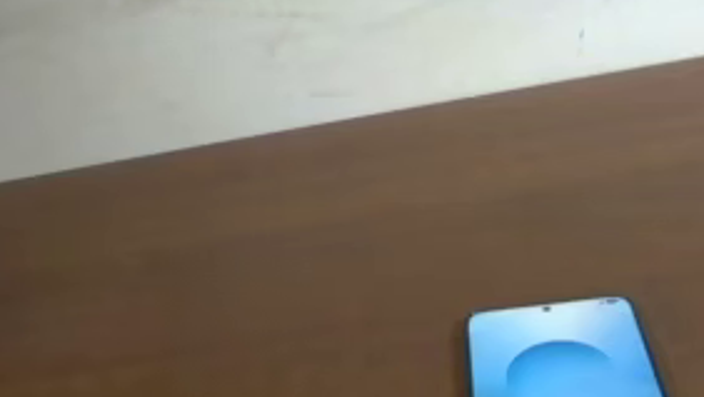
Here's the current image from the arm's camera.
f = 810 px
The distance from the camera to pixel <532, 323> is 36.5 centimeters.
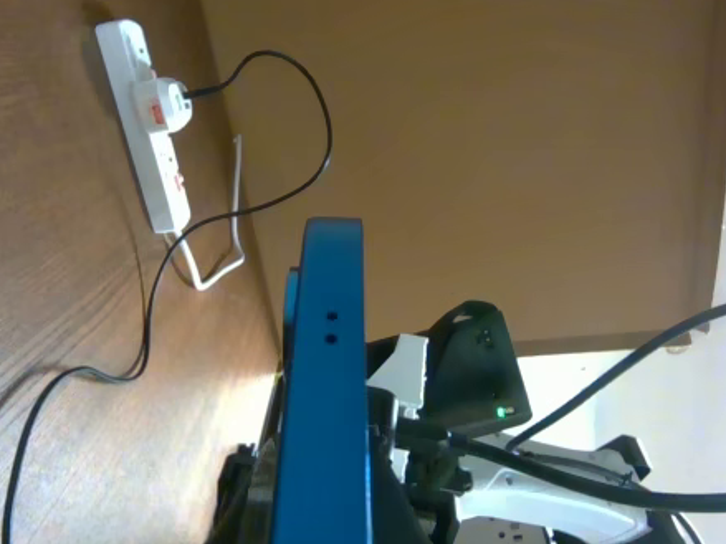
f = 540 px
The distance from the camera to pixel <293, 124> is 88.0 centimeters.
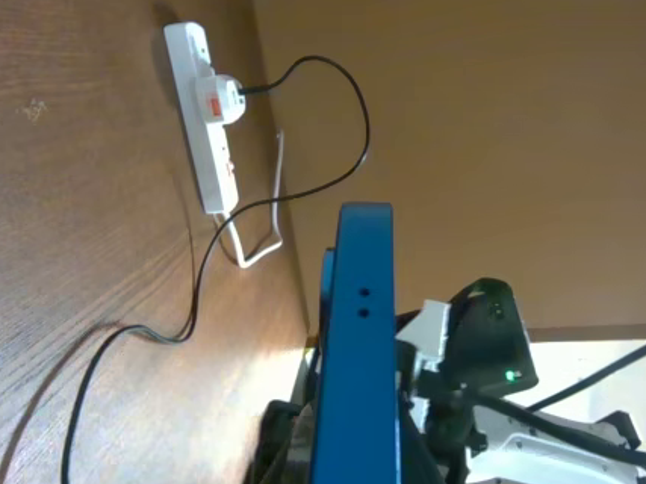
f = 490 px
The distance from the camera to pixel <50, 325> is 32.6 centimeters.
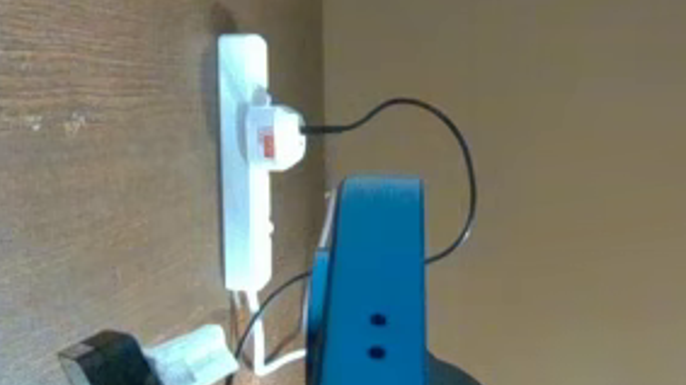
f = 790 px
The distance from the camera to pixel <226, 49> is 62.9 centimeters.
